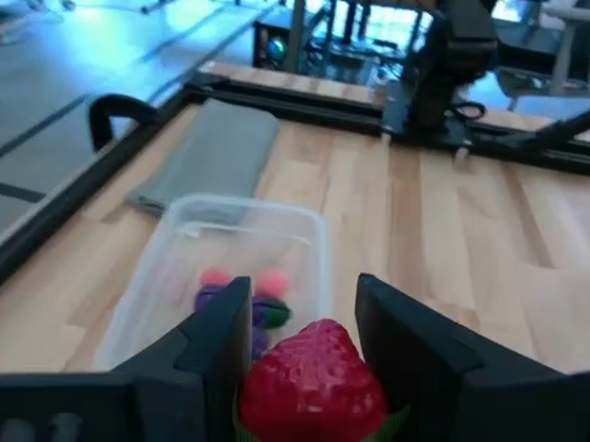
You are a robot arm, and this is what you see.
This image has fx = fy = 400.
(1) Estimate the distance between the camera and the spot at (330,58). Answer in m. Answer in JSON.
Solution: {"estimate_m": 2.82}
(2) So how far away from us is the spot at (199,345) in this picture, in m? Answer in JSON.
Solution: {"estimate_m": 0.07}
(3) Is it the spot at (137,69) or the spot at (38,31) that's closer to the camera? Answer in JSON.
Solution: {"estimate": "spot at (137,69)"}
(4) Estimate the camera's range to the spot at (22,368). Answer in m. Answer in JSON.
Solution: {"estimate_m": 0.27}
